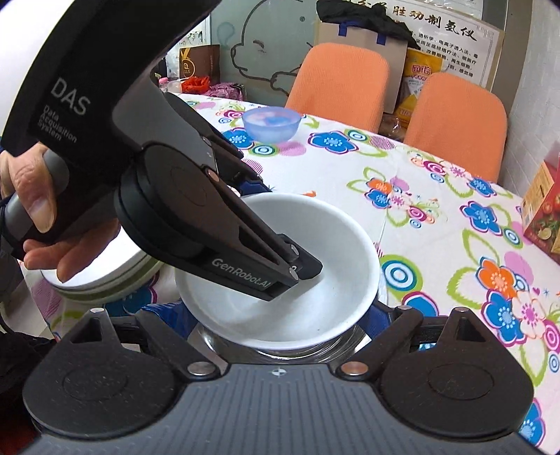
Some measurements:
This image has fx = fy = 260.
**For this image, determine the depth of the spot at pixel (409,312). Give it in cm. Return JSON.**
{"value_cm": 8.7}

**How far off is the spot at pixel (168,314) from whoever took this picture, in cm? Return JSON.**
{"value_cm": 9.6}

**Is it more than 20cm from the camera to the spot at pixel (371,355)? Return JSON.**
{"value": false}

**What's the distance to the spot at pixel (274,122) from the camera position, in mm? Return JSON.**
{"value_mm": 453}

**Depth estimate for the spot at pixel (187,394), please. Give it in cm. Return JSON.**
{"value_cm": 4.5}

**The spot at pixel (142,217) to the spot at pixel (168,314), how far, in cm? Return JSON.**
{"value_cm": 4.7}

